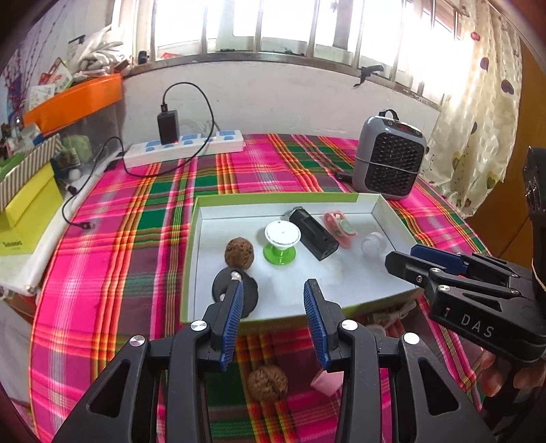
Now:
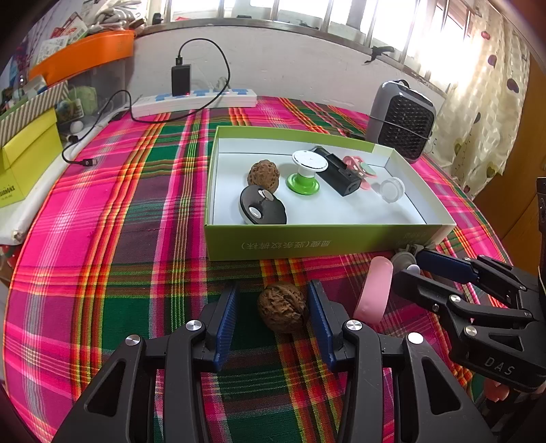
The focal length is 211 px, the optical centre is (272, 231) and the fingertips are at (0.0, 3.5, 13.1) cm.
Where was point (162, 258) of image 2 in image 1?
[156, 333]
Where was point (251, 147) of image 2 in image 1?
[232, 212]
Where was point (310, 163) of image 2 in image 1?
[281, 238]
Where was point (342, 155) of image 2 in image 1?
[323, 212]
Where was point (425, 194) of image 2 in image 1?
[409, 244]
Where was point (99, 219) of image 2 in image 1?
[102, 290]
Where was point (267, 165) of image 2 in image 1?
[239, 245]
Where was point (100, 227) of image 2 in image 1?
[103, 299]
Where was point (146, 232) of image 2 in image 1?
[142, 308]
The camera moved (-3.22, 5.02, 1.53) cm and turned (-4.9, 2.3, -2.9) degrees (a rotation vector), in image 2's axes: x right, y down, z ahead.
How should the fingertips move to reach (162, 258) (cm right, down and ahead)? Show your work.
Match in image 1: (156, 333)
Lens distortion: too large to triangulate
Depth by eye ≈ 13.2 cm
Right of the camera ≈ -7.7 cm
Down from the camera ≈ 1.9 cm
Offset = (right, down, depth) − fingertips = (-7.7, 1.9, 13.2) − (0.0, 3.5, 13.1) = (-7.7, -1.6, 0.1) cm
Between the fingers? no
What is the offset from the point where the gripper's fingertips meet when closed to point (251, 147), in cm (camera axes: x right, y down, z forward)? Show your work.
Match in image 1: (232, 212)
Lens distortion: too large to triangulate
Depth by eye ≈ 22.4 cm
Right of the camera ≈ -2.4 cm
Down from the camera ≈ -9.6 cm
Offset = (right, down, depth) − fingertips = (-2.4, -9.6, 22.4) − (0.0, 3.5, 13.1) = (-2.4, -13.1, 9.3) cm
Between the fingers? no
